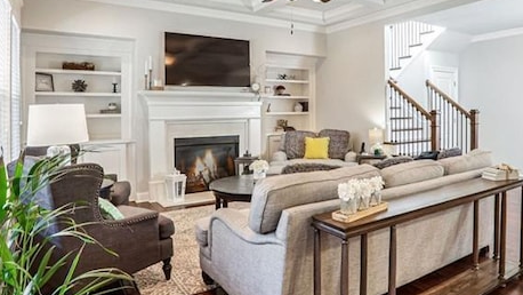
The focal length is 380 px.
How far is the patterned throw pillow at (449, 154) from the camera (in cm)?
403.5
